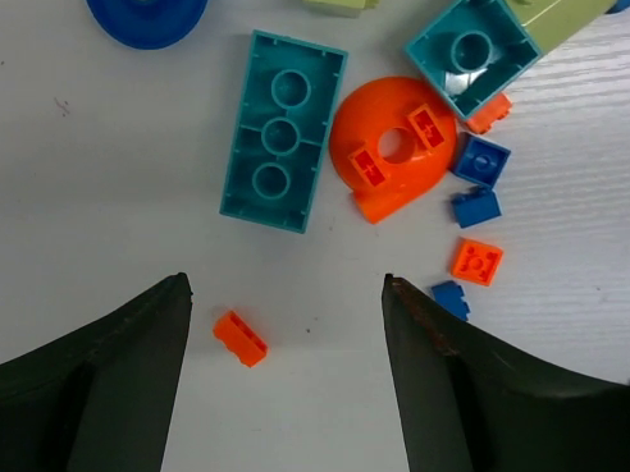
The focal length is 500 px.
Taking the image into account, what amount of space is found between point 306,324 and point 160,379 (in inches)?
3.92

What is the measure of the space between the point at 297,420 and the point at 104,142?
14.7 centimetres

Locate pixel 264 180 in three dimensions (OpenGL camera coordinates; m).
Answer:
(-0.018, 0.020, -0.180)

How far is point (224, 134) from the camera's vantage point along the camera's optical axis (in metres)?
0.192

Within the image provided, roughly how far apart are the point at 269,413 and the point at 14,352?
4.74 inches

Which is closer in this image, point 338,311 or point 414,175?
point 414,175

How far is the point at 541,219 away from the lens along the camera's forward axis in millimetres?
196

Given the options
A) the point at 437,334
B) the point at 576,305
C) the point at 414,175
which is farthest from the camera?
the point at 576,305

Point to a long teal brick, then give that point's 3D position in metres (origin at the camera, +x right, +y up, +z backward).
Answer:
(281, 129), at (-0.012, 0.037, -0.174)

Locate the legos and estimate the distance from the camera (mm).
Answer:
[475,262], 201 mm

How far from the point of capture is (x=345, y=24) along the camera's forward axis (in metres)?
0.177

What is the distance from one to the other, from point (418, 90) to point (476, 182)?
4.0 centimetres

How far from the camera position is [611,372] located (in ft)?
0.706

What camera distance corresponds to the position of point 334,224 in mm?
201

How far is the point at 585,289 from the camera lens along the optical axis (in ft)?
0.669

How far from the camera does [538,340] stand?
212 mm

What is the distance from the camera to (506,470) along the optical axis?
6.2cm

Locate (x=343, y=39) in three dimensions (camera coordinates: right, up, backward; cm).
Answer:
(1.0, 7.1, -17.9)

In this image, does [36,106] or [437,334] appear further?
[36,106]
